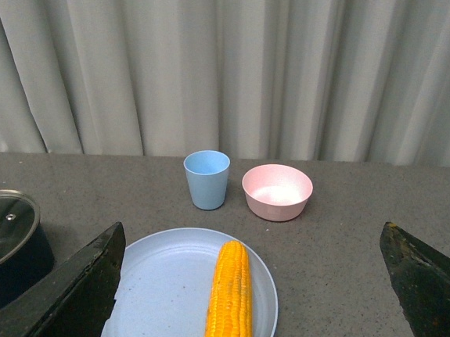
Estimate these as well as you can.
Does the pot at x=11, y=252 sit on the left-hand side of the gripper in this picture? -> Yes.
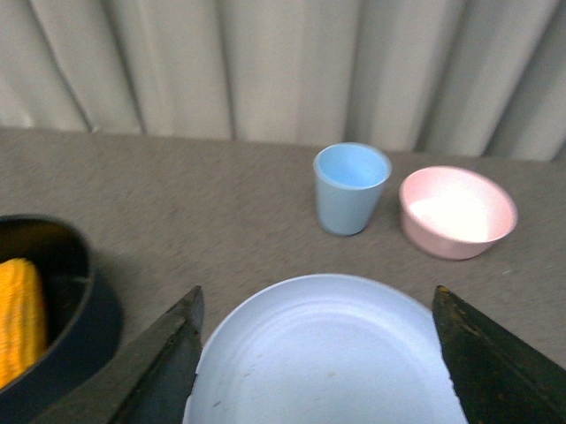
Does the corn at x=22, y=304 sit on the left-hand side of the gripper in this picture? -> Yes.
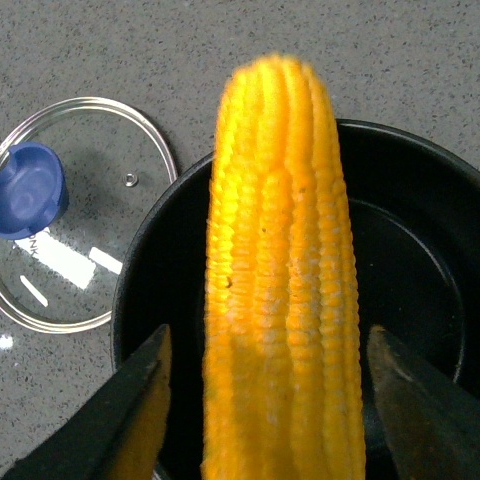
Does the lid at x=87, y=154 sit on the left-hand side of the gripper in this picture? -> Yes.
